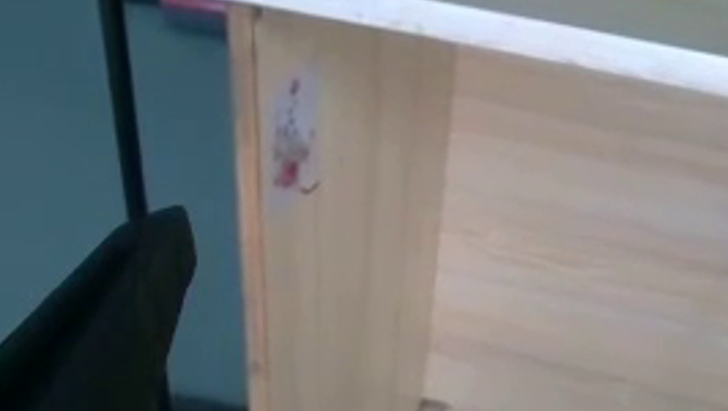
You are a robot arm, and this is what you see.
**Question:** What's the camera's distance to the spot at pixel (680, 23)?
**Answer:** 17.3 in.

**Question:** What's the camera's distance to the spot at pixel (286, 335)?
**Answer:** 26.8 in.

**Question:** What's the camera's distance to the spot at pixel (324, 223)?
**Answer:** 27.4 in.

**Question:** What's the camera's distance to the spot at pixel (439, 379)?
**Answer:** 45.9 in.

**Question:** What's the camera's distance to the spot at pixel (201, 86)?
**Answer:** 91.2 in.

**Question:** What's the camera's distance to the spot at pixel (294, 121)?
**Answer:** 23.4 in.

